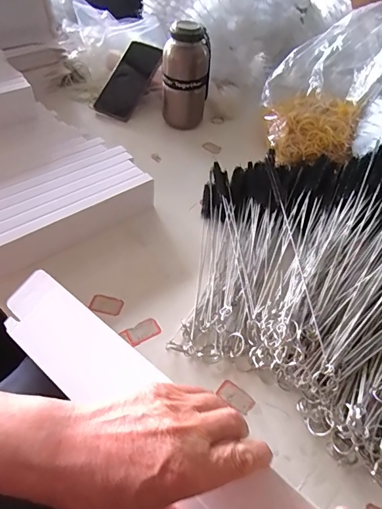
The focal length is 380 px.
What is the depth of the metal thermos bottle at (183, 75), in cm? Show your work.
Edges: (185, 20), (185, 129)
Actual span ≈ 19.1 cm
Span in pixels = 129 - 20 = 109 px
Depth = focal length · actual span / span in pixels = 380 · 19.1 / 109 = 66.6 cm
